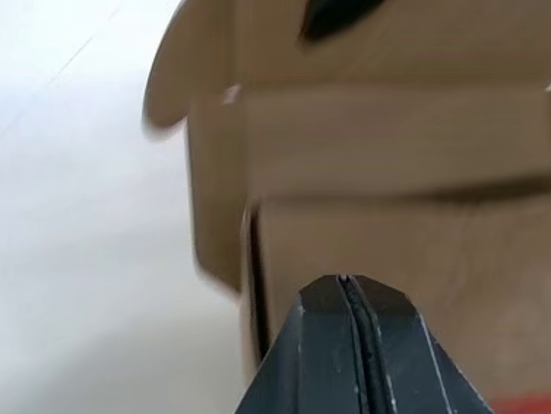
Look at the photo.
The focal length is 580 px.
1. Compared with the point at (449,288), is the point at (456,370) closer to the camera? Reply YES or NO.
YES
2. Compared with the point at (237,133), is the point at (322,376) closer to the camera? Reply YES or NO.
YES
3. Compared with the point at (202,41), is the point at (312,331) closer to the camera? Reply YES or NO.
YES
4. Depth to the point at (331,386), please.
About 0.062 m
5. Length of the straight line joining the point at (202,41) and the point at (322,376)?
About 0.164 m
